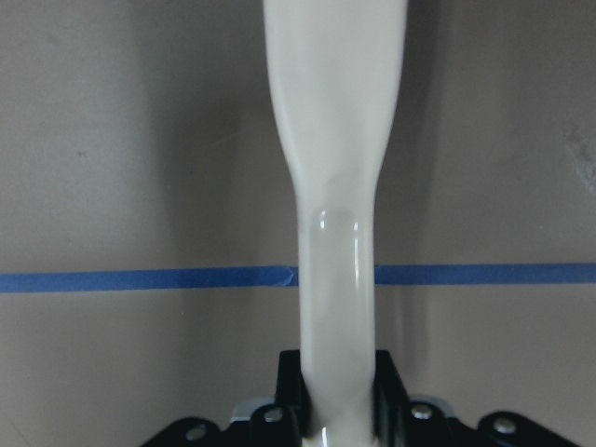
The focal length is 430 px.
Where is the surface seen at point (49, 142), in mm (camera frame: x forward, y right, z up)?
(183, -106, 35)

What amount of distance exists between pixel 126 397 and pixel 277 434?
151 millimetres

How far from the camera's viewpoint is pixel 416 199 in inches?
7.20

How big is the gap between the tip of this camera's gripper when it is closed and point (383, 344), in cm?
5.4

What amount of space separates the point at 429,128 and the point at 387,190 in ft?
0.098

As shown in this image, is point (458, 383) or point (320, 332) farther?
point (458, 383)

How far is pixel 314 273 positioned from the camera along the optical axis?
5.40 inches

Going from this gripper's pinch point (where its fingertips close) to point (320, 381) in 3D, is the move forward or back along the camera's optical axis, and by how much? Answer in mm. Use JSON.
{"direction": "back", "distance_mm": 24}

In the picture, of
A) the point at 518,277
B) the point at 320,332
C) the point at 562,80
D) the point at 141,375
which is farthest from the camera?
the point at 141,375

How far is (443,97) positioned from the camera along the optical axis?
16.9 centimetres

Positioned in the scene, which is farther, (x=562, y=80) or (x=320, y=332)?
(x=562, y=80)

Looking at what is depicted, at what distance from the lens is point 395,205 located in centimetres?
18.4

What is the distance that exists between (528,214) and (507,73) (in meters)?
0.059

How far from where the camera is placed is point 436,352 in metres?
0.207

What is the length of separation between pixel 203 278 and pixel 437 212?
0.356 ft

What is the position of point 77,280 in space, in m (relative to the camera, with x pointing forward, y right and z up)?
(0.203, -0.105, -0.026)

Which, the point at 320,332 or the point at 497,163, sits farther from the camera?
the point at 497,163

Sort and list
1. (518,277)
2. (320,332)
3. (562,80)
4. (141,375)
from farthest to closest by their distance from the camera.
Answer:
(141,375) → (518,277) → (562,80) → (320,332)

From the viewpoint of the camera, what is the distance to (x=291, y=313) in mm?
203

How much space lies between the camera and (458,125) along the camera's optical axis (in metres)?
0.172

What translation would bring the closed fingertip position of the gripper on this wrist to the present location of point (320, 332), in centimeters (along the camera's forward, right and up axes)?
(-2.4, -0.6, 2.3)

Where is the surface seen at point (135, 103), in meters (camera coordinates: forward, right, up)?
(0.176, -0.067, 0.049)

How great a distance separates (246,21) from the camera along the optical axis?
0.538ft

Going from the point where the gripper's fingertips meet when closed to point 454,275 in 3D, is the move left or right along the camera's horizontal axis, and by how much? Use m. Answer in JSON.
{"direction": "right", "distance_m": 0.057}

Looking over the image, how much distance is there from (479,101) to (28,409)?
268 millimetres

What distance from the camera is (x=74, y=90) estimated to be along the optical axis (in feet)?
0.575

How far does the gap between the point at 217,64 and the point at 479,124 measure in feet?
0.348
